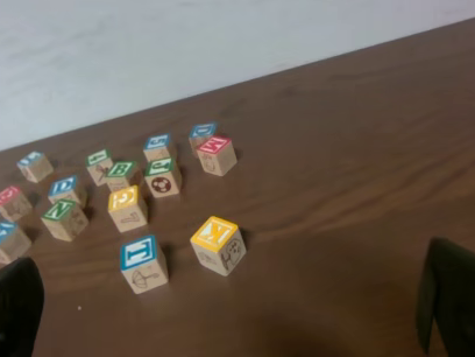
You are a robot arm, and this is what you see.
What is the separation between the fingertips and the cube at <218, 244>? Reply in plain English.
Something like 20.0 centimetres.
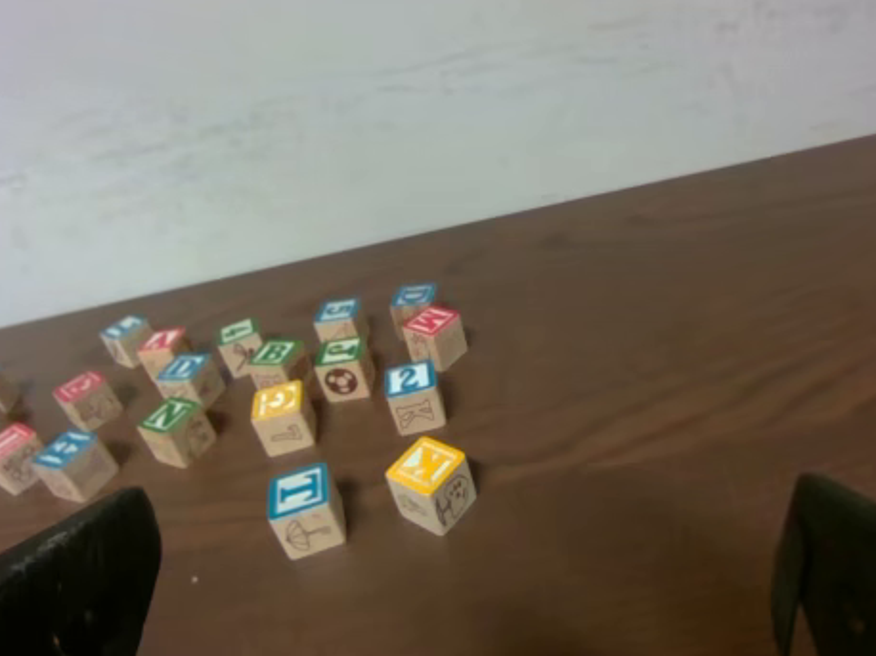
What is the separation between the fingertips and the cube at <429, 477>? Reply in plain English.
Something like 20.4 centimetres.
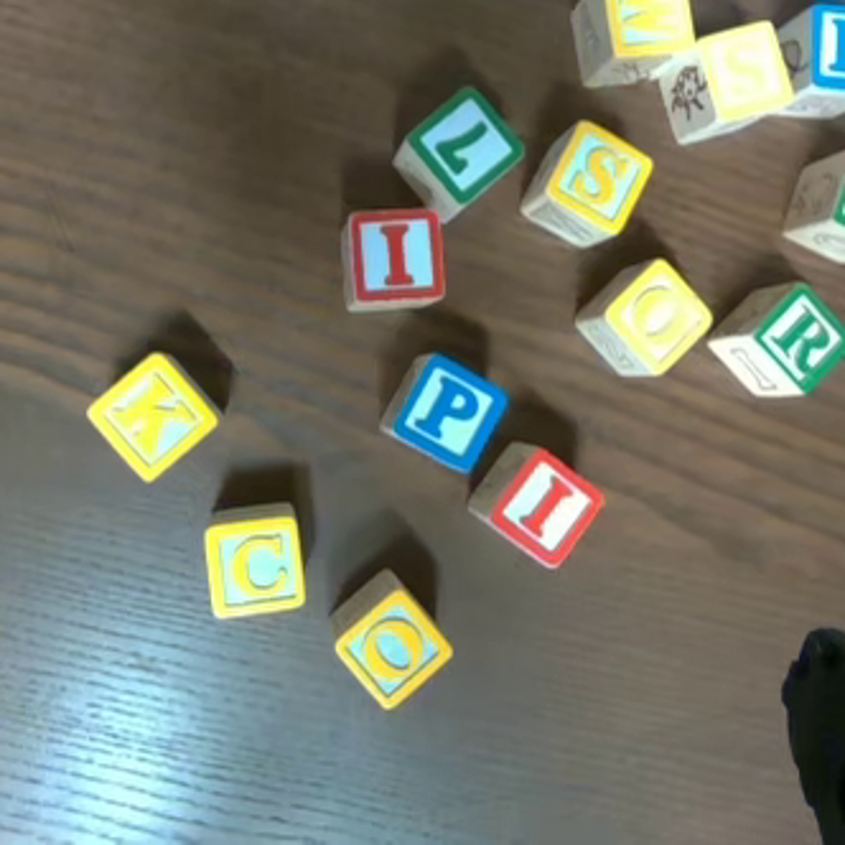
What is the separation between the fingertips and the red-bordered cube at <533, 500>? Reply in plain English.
Something like 18.7 centimetres.
